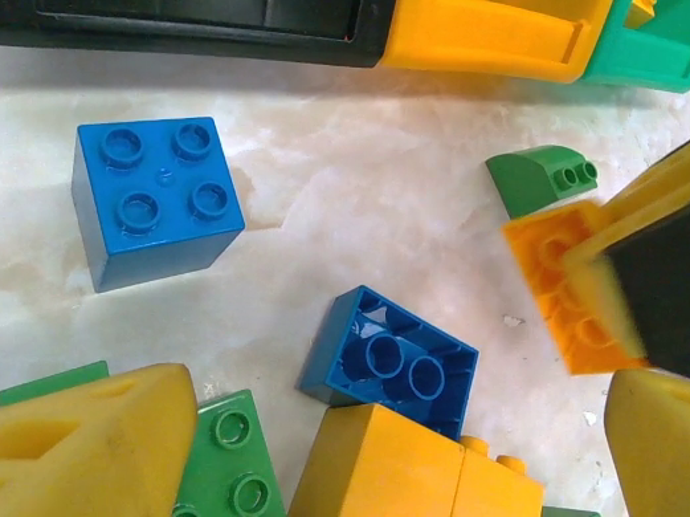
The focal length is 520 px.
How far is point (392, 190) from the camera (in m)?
0.209
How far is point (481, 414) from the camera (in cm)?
19.2
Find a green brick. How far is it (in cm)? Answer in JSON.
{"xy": [229, 477], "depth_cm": 12.4}
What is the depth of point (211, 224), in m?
0.126
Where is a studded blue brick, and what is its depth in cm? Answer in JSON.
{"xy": [159, 215], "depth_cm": 11.6}
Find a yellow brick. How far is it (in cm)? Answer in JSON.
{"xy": [376, 464], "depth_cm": 13.3}
